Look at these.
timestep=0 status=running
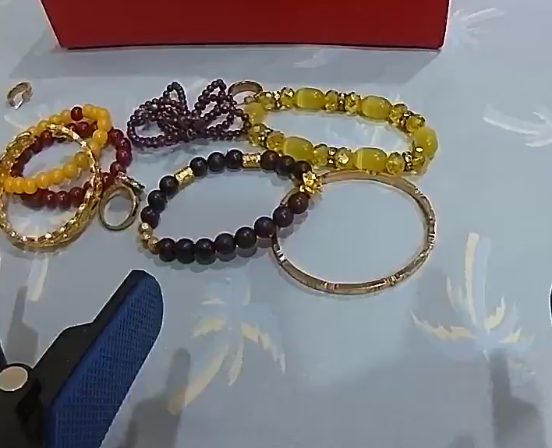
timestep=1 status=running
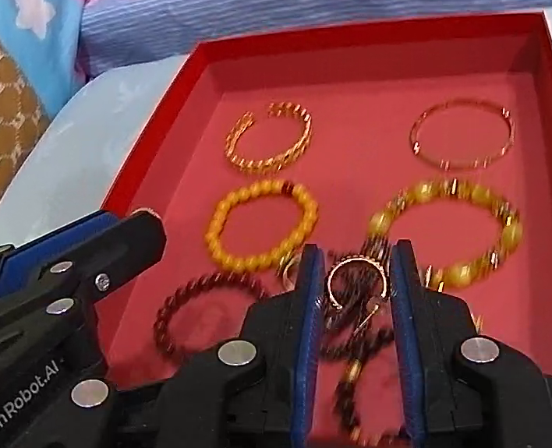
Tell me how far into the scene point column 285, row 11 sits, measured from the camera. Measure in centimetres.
41.2

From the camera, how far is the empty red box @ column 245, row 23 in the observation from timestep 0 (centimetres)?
24.3

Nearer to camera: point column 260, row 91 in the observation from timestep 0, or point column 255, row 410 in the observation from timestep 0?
point column 255, row 410 in the observation from timestep 0

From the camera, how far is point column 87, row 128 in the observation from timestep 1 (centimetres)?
41.3

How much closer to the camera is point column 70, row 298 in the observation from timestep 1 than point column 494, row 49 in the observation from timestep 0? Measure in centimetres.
11.6

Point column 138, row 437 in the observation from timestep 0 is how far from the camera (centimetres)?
14.8

